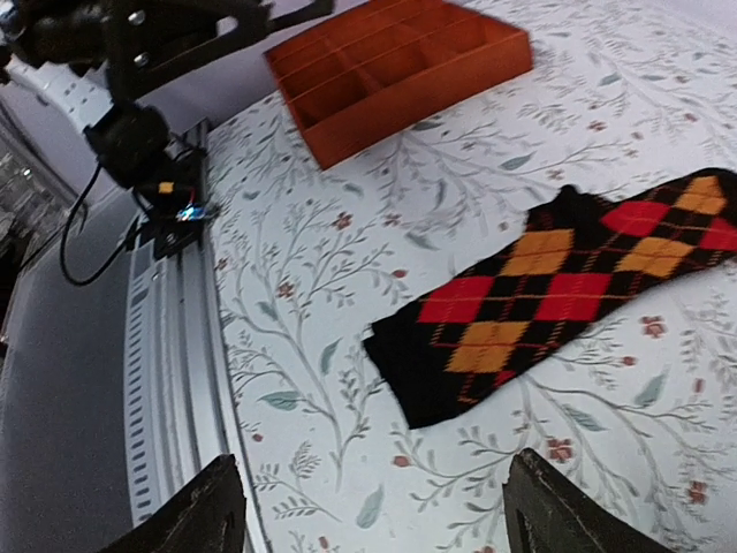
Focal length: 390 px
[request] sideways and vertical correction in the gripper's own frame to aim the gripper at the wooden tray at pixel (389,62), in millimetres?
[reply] Right 23 mm, then up 134 mm
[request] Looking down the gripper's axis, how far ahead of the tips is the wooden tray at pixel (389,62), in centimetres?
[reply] Around 41.3 cm
